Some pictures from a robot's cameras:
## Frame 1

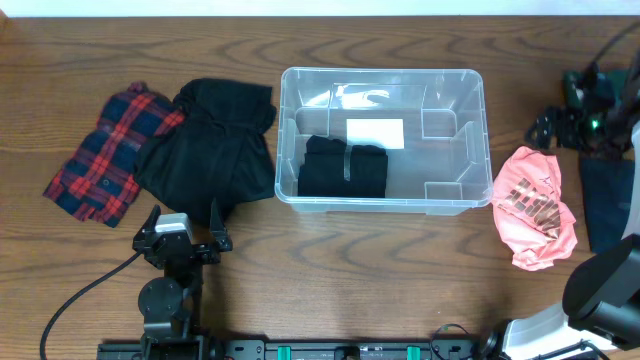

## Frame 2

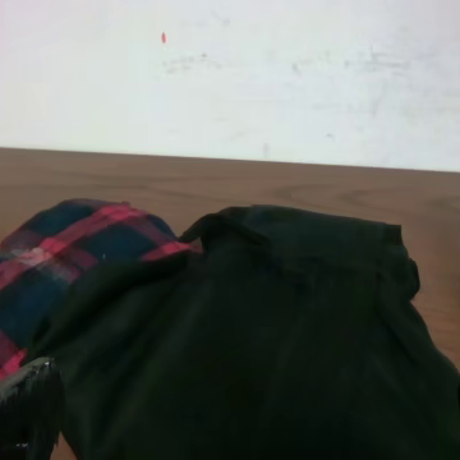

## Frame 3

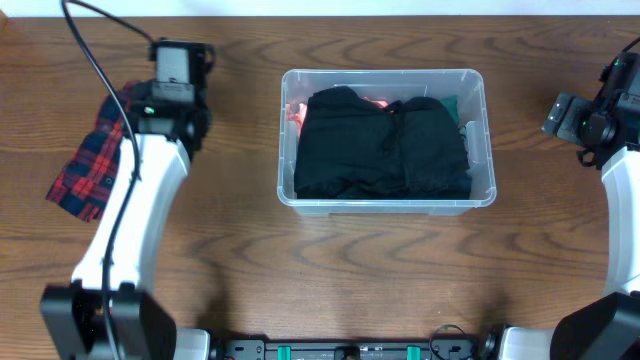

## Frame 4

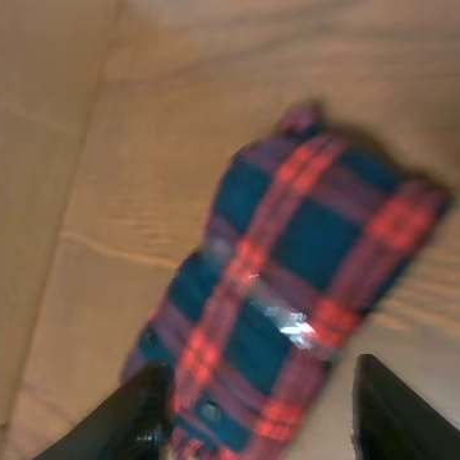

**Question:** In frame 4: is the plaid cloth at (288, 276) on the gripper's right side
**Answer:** Yep.

